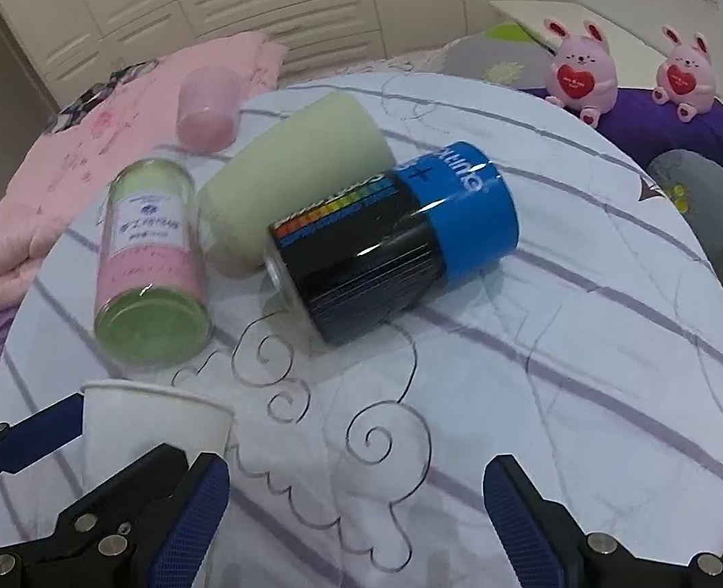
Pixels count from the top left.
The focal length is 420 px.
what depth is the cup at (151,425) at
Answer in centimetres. Estimated at 14.0 centimetres.
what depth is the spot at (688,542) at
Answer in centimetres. Estimated at 11.6 centimetres.
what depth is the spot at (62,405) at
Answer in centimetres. Estimated at 14.5 centimetres.
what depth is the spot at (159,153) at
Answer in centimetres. Estimated at 38.4 centimetres.
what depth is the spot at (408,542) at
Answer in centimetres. Estimated at 14.5 centimetres.
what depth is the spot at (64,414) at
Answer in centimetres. Estimated at 14.5 centimetres.
